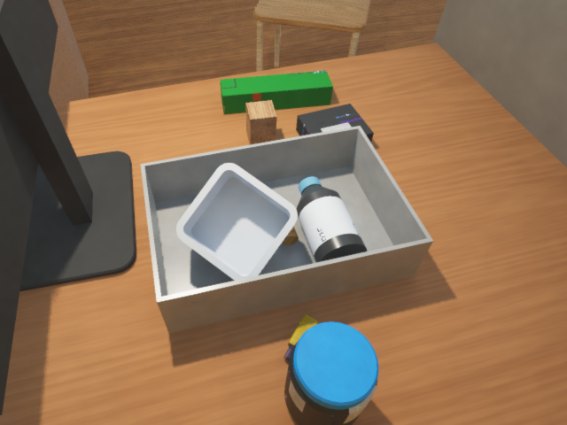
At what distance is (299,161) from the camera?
605 millimetres

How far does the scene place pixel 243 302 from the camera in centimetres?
46.0

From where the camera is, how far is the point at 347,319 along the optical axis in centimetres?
49.2

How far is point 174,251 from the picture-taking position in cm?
53.2

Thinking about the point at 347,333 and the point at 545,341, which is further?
the point at 545,341

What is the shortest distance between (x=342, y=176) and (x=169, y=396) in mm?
376

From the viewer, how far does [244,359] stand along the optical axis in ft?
1.490

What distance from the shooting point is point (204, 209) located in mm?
510

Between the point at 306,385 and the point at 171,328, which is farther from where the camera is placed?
the point at 171,328

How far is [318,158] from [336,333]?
0.301m

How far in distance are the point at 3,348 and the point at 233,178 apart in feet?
0.981

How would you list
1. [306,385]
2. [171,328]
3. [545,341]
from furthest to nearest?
[545,341], [171,328], [306,385]

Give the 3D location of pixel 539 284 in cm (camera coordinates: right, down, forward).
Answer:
(30.5, 8.7, 53.6)

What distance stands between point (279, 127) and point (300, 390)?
1.471 feet

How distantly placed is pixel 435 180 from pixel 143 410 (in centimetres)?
49.2

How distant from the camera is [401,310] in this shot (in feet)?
1.651

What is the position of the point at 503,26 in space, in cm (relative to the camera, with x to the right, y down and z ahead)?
(35.7, -30.4, 72.2)

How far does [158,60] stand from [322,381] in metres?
2.238

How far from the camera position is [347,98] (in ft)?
2.483

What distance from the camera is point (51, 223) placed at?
54.1 centimetres

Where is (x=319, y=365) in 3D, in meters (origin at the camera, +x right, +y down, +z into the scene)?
(0.029, 0.126, 0.354)

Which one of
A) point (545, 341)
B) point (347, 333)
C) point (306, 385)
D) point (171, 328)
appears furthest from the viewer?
point (545, 341)
